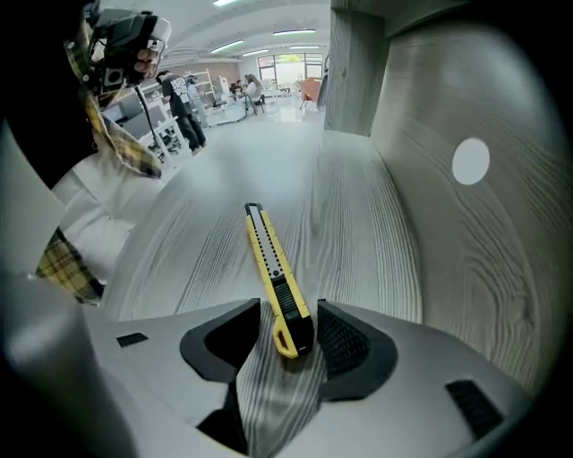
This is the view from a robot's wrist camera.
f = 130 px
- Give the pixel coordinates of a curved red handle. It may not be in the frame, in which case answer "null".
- null
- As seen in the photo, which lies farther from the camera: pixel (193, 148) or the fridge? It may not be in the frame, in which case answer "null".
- null
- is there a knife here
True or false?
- true
